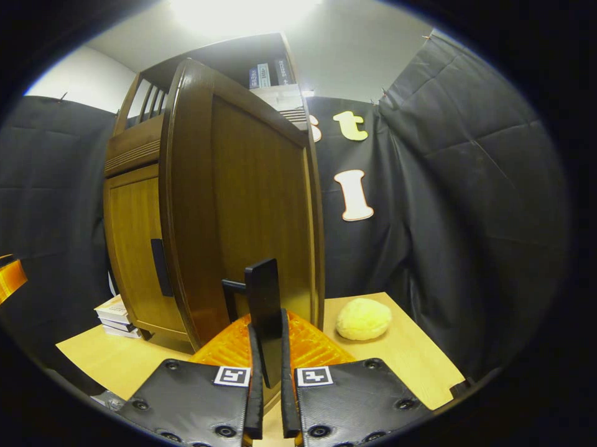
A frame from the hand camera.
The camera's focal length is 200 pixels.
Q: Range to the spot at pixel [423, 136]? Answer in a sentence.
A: The spot at pixel [423, 136] has a depth from the camera of 75.0 cm.
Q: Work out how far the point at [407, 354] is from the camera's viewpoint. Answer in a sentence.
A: From where the picture was taken, the point at [407, 354] is about 38.4 cm away.
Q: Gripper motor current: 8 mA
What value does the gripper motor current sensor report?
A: 8 mA
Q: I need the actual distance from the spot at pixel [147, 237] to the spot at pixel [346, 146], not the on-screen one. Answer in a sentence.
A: The real-world distance between the spot at pixel [147, 237] and the spot at pixel [346, 146] is approximately 115.4 cm.
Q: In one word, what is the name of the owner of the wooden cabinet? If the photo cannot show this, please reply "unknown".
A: Unknown
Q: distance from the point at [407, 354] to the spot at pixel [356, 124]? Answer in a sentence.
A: The spot at pixel [356, 124] lies at a distance from the point at [407, 354] of about 138.2 cm.
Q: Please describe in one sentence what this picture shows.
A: A gripper with orange fingers is positioned in front of a brown wooden cabinet with an open door, with dark curtains, a pale yellow rounded object and some decorative letters in the surroundings.
